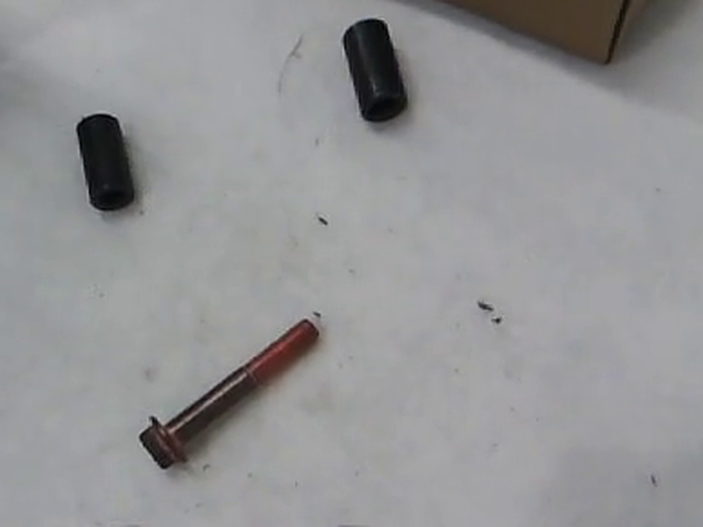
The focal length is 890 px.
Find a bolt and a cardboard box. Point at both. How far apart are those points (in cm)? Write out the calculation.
Bolt: at (167, 440), depth ≈ 31.2 cm
Cardboard box: at (577, 9), depth ≈ 31.6 cm
Difference in the image plane ≈ 20.9 cm
Depth difference = 31.6 - 31.2 = 0.4 cm
Straight-line distance = √(difference in the image plane² + depth difference²) = √(20.9² + 0.4²) = 20.9 cm
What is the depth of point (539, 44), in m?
0.34
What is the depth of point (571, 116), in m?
0.33
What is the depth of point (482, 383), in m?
0.31
